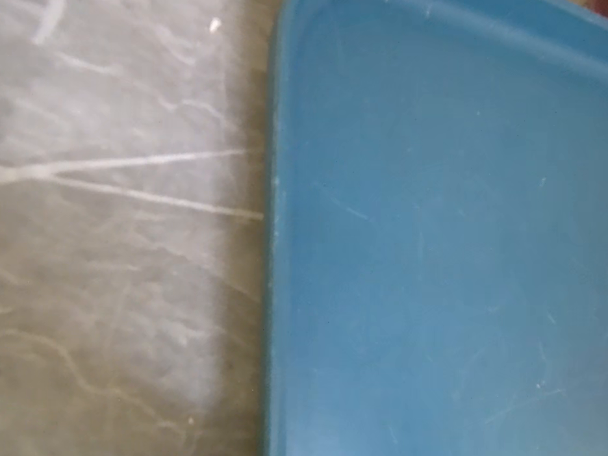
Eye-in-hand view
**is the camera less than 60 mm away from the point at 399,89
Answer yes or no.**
No.

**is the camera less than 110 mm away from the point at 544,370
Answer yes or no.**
No.

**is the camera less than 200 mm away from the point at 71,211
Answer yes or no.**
Yes.

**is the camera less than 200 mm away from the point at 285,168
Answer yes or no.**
Yes.

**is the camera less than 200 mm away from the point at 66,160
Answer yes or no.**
Yes.

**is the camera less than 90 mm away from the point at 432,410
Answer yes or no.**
No.

